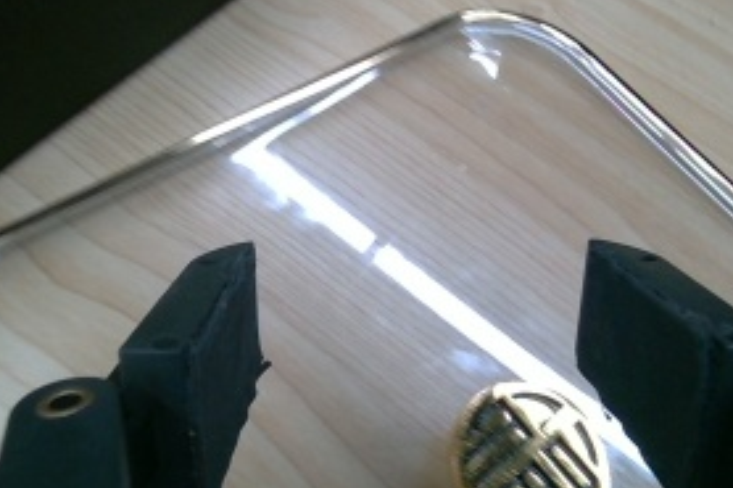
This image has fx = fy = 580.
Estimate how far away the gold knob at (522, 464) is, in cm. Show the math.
True span ≈ 3.2 cm
Opposite edges: (457, 464), (607, 464)
Span in pixels = 607 - 457 = 150 px
Distance from the camera = focal length · true span / span in pixels = 580 · 3.2 / 150 = 12.4 cm
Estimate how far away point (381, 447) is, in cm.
14.4
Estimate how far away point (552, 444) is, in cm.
11.9
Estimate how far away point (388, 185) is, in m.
0.181
